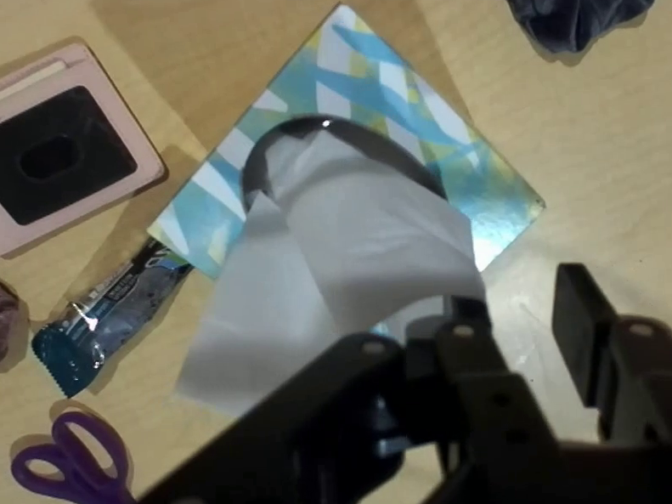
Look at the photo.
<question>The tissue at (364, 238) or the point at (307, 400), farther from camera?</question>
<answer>The tissue at (364, 238)</answer>
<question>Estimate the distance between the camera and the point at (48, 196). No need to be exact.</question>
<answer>36 cm</answer>
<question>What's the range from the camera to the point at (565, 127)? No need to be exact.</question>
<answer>36 cm</answer>
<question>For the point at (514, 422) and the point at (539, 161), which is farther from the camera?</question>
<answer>The point at (539, 161)</answer>
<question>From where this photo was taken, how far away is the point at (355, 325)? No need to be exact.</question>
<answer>15 cm</answer>
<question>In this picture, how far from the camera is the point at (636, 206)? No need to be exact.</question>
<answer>38 cm</answer>
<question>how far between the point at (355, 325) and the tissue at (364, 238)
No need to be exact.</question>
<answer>3 cm</answer>
